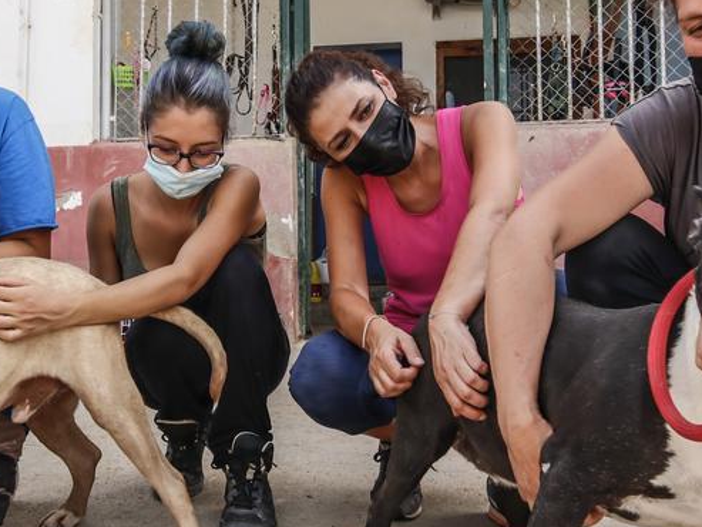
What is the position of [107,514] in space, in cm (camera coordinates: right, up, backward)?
(-78, -80, -255)

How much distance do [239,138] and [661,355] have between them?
202 inches

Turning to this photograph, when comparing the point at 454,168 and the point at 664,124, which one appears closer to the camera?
the point at 664,124

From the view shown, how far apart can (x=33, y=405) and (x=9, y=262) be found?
0.41 metres

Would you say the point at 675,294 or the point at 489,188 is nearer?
the point at 675,294

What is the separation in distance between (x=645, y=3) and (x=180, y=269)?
18.7 ft

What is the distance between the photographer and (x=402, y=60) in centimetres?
1093

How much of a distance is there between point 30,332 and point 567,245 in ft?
4.12

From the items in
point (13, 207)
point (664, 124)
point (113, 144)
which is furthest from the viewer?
point (113, 144)

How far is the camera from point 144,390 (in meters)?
2.67

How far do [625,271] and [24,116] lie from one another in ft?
5.55

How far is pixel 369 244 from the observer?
13.8 ft

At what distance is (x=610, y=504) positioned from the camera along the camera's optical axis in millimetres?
1541

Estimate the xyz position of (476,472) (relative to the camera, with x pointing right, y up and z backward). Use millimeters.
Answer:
(454, -779, -3133)

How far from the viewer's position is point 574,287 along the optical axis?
209 cm

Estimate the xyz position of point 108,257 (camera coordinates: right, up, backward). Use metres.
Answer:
(-0.82, 0.02, -2.72)

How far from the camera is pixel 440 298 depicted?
1.97m

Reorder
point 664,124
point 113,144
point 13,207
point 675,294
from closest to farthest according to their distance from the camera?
1. point 675,294
2. point 664,124
3. point 13,207
4. point 113,144

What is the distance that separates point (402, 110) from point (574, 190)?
2.05ft

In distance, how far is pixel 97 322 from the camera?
208cm

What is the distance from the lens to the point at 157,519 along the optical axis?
251cm

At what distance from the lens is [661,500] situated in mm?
1516
